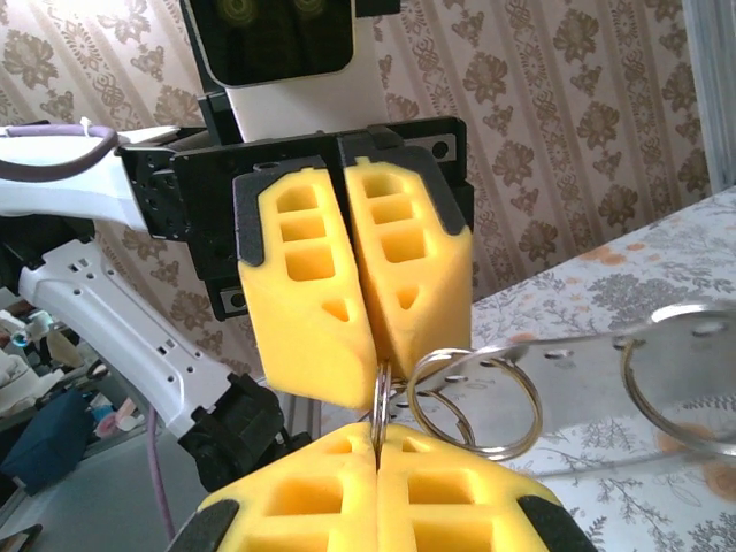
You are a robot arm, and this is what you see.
(1) closer to camera: the spot at pixel (138, 194) or the spot at pixel (22, 357)?
Solution: the spot at pixel (138, 194)
(2) Need to know if the spot at pixel (269, 119) is further from the camera than the spot at pixel (66, 288). Write 1 for yes and 0 for no.
Solution: 0
(3) What is the depth separation between the spot at pixel (286, 390) and the spot at pixel (619, 508), the farther of the two? A rough figure will do.
Solution: roughly 23 cm
(4) How far into the scene is the spot at pixel (674, 39), counting from the camera? A rough figure will do.
Solution: roughly 66 cm
